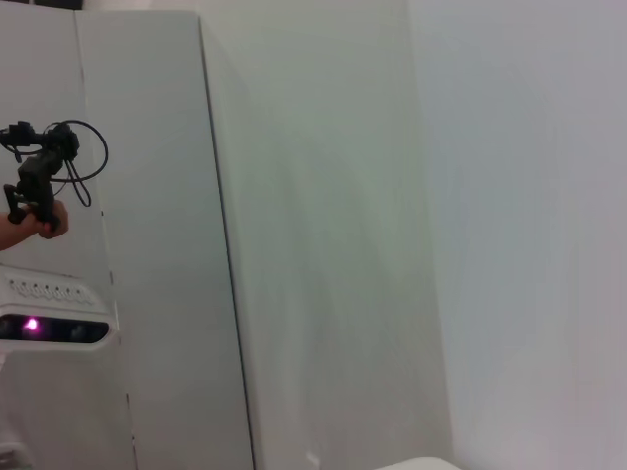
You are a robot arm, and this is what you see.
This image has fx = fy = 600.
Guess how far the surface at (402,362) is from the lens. 1.07 m
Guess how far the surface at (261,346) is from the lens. 1.71 m
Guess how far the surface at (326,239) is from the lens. 1.28 m
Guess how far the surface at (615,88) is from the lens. 0.46 m
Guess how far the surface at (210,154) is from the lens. 1.82 m
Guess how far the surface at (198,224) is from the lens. 1.82 m
